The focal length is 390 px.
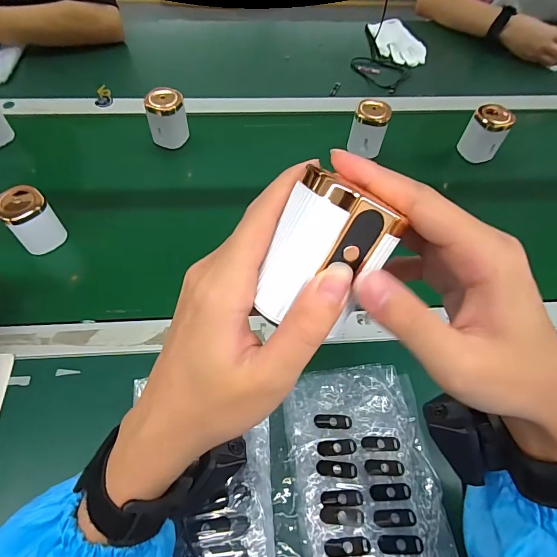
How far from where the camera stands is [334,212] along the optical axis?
17.2cm

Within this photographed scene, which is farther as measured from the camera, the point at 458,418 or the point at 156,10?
the point at 156,10

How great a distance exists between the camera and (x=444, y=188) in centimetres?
76.5

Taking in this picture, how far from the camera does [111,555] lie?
0.210 m

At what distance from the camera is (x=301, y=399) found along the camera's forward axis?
1.384 feet

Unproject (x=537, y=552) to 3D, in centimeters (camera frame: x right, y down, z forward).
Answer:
(15.4, 16.3, 23.0)

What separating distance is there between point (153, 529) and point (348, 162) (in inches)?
9.00

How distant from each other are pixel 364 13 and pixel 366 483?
99.9cm

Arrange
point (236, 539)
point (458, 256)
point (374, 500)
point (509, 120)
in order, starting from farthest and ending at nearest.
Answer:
1. point (509, 120)
2. point (374, 500)
3. point (236, 539)
4. point (458, 256)

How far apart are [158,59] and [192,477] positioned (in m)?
0.907

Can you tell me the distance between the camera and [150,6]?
0.815m

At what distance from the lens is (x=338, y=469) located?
0.381 m

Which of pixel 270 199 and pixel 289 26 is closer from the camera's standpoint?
pixel 270 199

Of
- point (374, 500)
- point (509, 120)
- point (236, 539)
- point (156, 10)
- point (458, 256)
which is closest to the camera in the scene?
point (458, 256)

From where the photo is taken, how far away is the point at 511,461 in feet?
0.761

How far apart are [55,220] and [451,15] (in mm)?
968

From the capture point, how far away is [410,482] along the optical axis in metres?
0.385

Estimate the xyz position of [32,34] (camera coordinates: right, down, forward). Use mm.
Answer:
(-479, -476, 754)

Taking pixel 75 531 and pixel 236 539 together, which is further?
pixel 236 539

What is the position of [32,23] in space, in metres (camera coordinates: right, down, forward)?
(-0.472, -0.491, 0.744)

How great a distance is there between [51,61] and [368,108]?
2.143ft

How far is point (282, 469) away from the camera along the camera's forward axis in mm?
385

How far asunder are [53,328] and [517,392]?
0.475 metres
